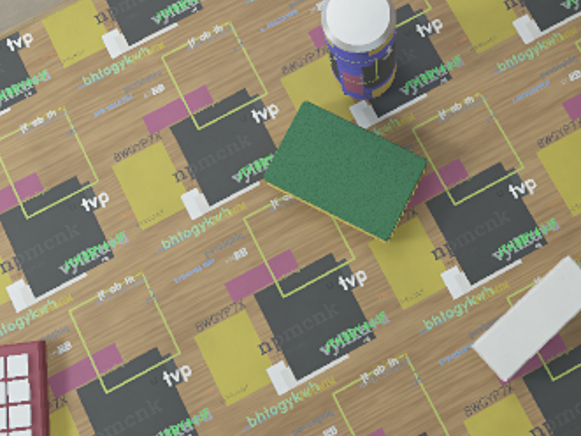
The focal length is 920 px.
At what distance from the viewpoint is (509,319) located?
0.700 metres

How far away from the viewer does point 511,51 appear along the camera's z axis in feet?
2.482

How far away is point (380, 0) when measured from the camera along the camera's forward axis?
636mm

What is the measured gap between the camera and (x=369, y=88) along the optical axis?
73.0 centimetres
